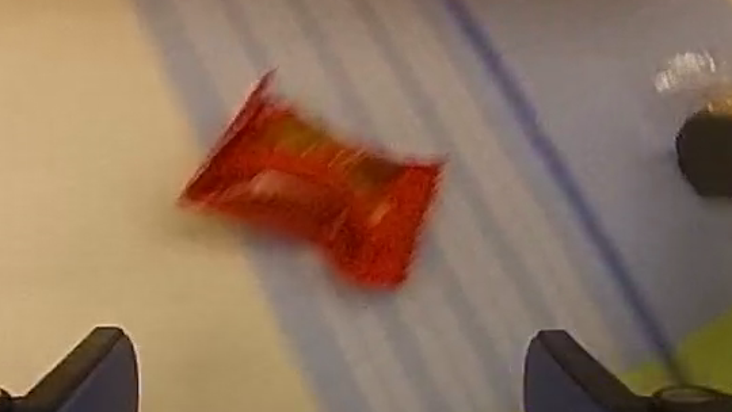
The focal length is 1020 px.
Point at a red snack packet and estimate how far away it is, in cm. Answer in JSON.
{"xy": [273, 171], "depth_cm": 19.9}
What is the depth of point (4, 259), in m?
0.199
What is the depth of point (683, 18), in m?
0.257
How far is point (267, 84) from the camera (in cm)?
21.2
